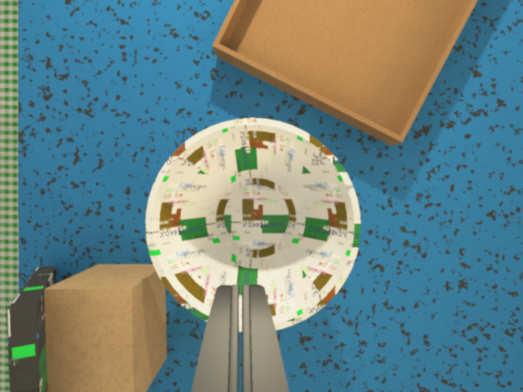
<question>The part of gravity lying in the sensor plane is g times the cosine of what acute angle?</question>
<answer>87°.</answer>
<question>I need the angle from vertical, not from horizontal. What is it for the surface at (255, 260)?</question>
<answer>34°.</answer>
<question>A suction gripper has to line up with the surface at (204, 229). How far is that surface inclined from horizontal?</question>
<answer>56°.</answer>
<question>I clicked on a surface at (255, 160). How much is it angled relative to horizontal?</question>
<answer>57°.</answer>
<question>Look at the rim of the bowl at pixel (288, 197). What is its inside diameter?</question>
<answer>15.6 centimetres.</answer>
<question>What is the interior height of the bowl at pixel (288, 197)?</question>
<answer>7.4 centimetres.</answer>
